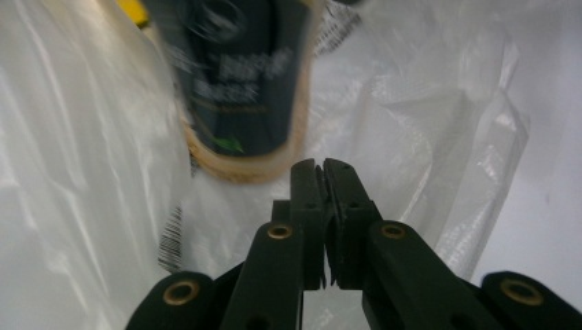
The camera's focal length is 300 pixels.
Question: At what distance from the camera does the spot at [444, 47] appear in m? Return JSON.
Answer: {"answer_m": 0.196}

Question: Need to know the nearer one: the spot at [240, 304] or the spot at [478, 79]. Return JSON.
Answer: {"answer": "spot at [240, 304]"}

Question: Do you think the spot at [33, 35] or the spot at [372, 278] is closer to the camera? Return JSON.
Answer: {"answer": "spot at [372, 278]"}

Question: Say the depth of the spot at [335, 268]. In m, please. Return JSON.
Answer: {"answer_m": 0.081}

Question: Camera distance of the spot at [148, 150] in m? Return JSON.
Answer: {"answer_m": 0.164}

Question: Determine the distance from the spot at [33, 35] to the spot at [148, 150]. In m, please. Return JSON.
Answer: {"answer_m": 0.095}

